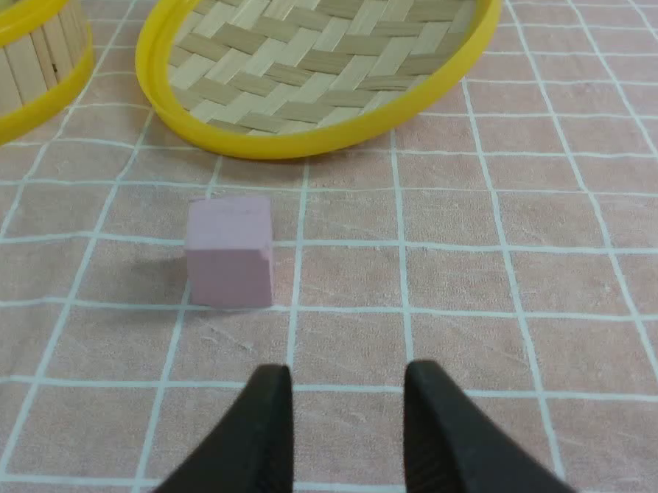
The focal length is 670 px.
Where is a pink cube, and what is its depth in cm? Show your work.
Position in the image: (228, 245)
Endpoints: (227, 197), (229, 308)
Size in the image = √((229 - 227)² + (308 - 197)²) = 111 px
Actual size ≈ 4.7 cm
Depth = focal length · actual size / size in the image = 670 · 4.7 / 111 = 28.4 cm
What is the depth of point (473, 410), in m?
0.096
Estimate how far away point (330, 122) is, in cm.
36.3
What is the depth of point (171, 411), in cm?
25.1
